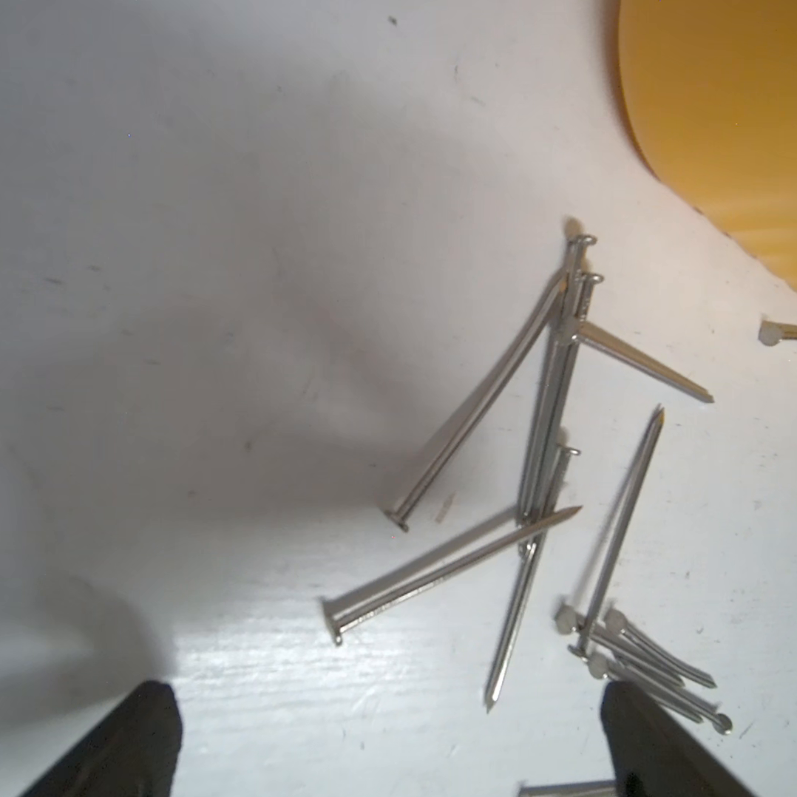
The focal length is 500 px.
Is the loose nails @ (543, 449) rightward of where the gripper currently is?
Yep.
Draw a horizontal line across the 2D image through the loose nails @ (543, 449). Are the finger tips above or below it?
Below.
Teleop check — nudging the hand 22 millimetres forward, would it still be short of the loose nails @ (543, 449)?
Yep.
